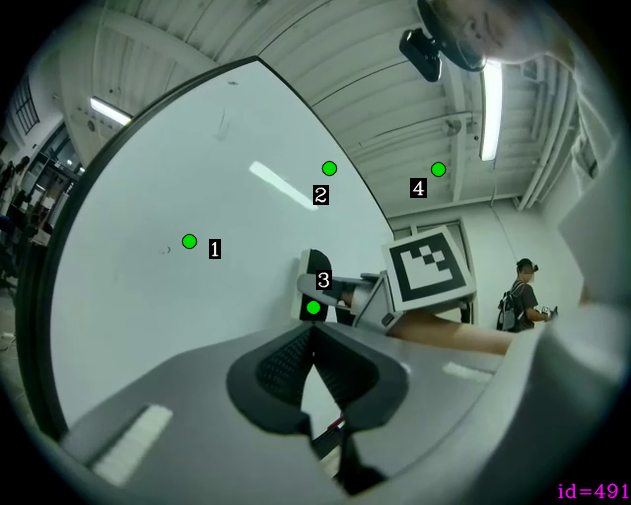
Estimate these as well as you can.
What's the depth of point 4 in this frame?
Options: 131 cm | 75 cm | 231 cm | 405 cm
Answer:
131 cm
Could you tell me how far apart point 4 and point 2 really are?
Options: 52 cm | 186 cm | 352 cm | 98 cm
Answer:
186 cm
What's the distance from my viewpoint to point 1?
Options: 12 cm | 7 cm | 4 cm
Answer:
12 cm
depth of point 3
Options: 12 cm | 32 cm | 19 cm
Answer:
19 cm
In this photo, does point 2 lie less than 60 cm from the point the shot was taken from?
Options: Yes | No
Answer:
Yes
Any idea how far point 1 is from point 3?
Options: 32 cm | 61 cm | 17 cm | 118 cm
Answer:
17 cm
